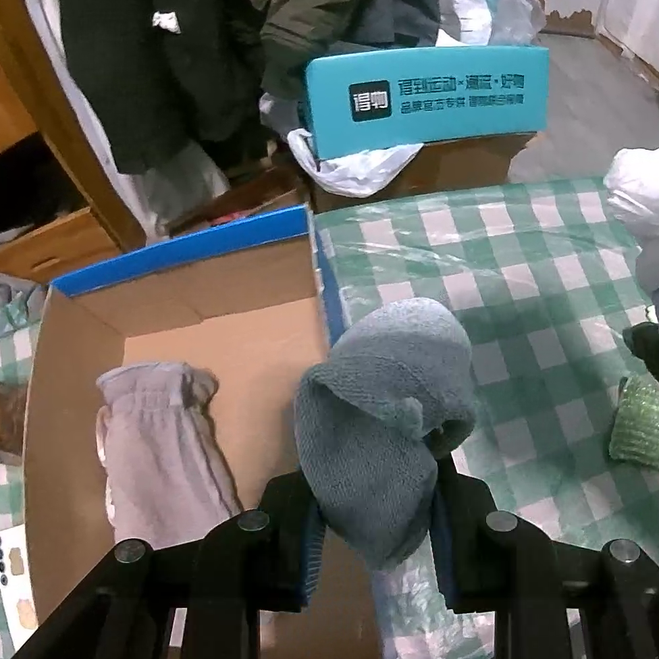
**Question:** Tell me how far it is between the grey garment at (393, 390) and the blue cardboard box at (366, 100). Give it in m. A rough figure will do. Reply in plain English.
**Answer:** The straight-line distance between the grey garment at (393, 390) and the blue cardboard box at (366, 100) is 0.47 metres.

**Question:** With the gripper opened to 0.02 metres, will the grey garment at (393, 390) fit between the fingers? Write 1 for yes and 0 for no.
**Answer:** 0

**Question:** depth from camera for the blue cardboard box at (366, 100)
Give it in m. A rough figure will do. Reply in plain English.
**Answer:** Looking through the camera, the blue cardboard box at (366, 100) is about 0.45 metres away.

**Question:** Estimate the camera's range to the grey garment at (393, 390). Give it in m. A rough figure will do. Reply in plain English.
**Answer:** In camera coordinates, the grey garment at (393, 390) has a depth of 0.09 metres.

